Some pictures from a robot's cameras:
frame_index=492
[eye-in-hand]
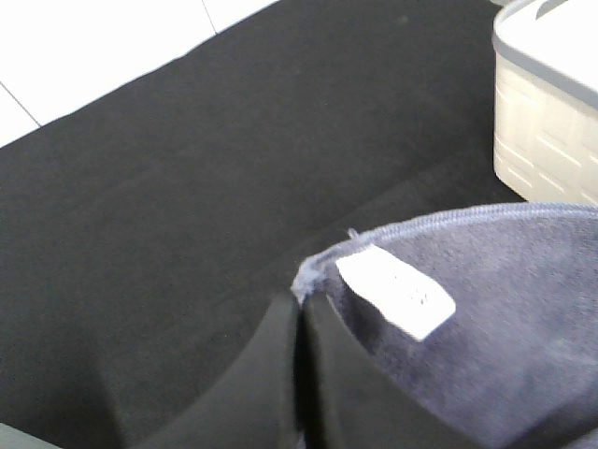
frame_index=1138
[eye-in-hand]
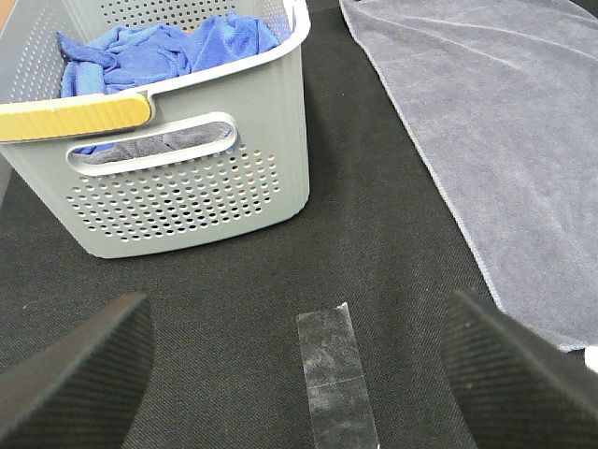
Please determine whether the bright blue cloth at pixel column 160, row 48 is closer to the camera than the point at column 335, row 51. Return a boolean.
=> true
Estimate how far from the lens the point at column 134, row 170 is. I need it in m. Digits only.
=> 0.358
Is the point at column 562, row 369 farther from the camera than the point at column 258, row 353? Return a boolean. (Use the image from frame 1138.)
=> false
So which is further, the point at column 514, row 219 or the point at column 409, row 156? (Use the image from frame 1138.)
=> point at column 409, row 156
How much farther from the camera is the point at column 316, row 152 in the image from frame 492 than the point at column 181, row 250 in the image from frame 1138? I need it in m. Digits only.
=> 0.239
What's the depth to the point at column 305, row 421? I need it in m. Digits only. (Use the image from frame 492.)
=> 0.103
